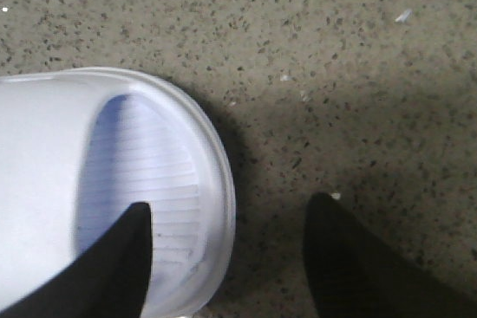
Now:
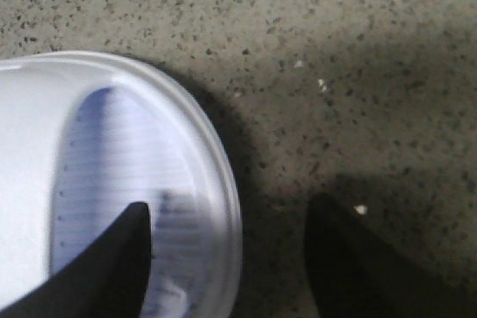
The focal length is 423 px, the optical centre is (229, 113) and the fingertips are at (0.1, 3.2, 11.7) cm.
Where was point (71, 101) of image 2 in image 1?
[96, 104]
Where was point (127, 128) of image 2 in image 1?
[140, 129]
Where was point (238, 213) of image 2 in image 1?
[233, 200]
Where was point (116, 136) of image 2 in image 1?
[130, 136]
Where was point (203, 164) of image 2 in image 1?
[206, 159]
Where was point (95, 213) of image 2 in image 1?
[109, 201]
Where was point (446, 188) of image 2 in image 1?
[405, 177]
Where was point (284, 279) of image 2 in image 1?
[270, 256]
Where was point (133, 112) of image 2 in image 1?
[146, 115]
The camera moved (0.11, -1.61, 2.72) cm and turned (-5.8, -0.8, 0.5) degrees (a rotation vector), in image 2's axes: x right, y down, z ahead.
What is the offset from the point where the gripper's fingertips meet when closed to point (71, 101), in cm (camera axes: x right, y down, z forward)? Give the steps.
Match in image 1: (96, 104)
Lens distortion: small
With the camera's turn undone = (96, 104) rotated by (5.8, 0.8, -0.5) degrees = (101, 62)
Disparity in y = 62 - 101 = -39 px
Pixels from centre = 62 - 113 = -51 px
Depth = (focal length * move down - pixels from centre * move ahead) / disparity = (423 * (-1.61) - (-51) * 2.72) / (-39) = (-681.03 - (-138.72)) / (-39) = -542.31 / (-39) = 13.9 cm
Right of the camera = (x - centre x) * depth / focal length = (71 - 229) * 13.9 / 423 = -5.2 cm
Down from the camera = (y - centre y) * depth / focal length = (101 - 113) * 13.9 / 423 = -0.4 cm
Offset = (right, down, depth) - fingertips = (-5.2, -0.4, 13.9) - (0.1, 3.2, 11.7) = (-5.3, -3.6, 2.2) cm
Would closing now pinch that exact spot? no
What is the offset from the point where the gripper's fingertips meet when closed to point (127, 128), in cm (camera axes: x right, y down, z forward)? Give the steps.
Match in image 1: (140, 129)
Lens distortion: small
With the camera's turn undone = (140, 129) rotated by (5.8, 0.8, -0.5) degrees = (146, 87)
Disparity in y = 87 - 128 = -41 px
Pixels from centre = 87 - 113 = -26 px
Depth = (focal length * move down - pixels from centre * move ahead) / disparity = (423 * (-1.61) - (-26) * 2.72) / (-41) = (-681.03 - (-70.72)) / (-41) = -610.31 / (-41) = 14.9 cm
Right of the camera = (x - centre x) * depth / focal length = (127 - 229) * 14.9 / 423 = -3.6 cm
Down from the camera = (y - centre y) * depth / focal length = (128 - 113) * 14.9 / 423 = 0.5 cm
Offset = (right, down, depth) - fingertips = (-3.6, 0.5, 14.9) - (0.1, 3.2, 11.7) = (-3.7, -2.7, 3.2) cm
Would closing now pinch that exact spot? no
